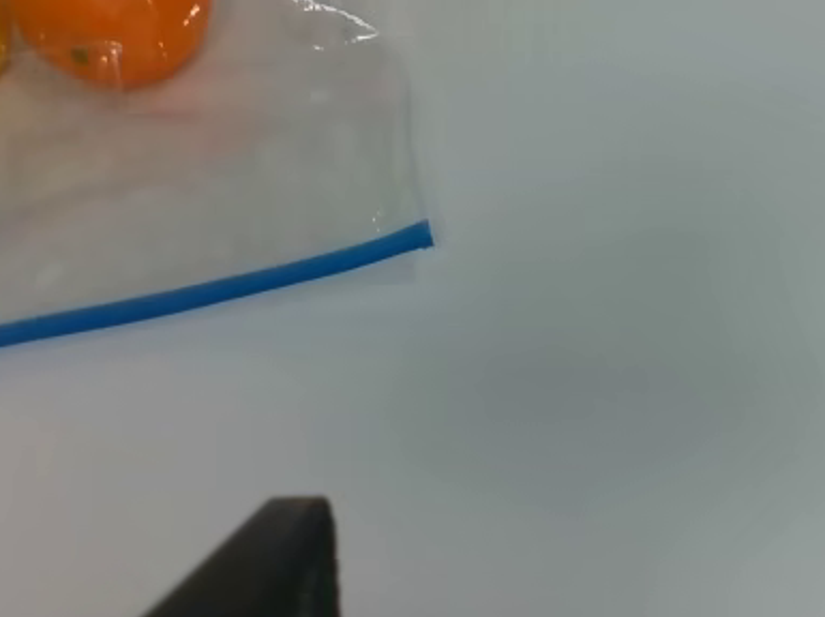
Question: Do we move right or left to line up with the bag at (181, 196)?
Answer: left

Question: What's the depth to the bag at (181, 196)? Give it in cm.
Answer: roughly 49.1 cm

